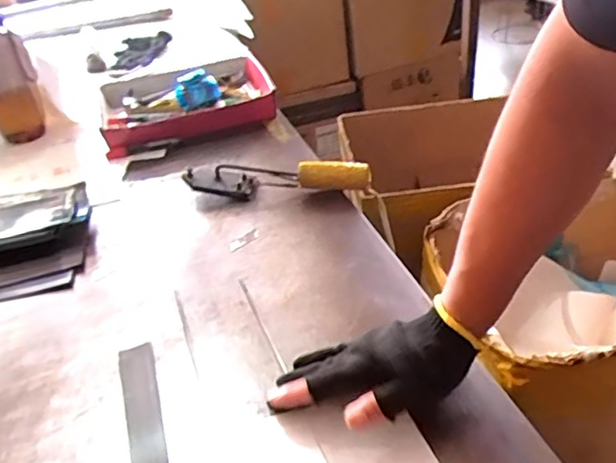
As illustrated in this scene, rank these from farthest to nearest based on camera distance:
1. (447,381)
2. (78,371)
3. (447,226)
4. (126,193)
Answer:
(447,226)
(126,193)
(78,371)
(447,381)

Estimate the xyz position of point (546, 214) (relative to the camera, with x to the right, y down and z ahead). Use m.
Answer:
(0.185, -0.013, 0.451)

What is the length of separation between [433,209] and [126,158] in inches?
25.35

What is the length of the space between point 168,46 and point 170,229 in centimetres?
93.5

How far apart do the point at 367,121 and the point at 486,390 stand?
1.11 metres

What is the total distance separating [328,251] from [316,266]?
0.098 ft

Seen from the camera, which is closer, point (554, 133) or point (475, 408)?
point (554, 133)

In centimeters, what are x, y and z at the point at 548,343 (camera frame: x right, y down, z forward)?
(50.5, 23.4, 121.6)

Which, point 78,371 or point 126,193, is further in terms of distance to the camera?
point 126,193

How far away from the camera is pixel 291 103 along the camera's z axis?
2.38m

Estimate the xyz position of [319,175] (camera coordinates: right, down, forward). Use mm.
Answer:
(17, -80, 842)

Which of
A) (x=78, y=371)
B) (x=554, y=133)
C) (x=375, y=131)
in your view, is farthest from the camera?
(x=375, y=131)

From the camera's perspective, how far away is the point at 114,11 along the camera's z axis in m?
2.54

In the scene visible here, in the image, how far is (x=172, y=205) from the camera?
885 millimetres

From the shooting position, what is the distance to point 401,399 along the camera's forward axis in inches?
19.17

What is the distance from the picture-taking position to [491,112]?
1.63 metres

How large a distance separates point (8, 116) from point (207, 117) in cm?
41.9

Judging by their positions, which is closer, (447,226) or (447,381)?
(447,381)

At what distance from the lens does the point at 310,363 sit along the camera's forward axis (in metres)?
0.56

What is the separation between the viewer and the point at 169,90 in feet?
3.90

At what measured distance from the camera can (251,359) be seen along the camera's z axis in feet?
1.96

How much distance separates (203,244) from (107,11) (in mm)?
2134

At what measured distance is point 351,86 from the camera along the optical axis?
2.54m
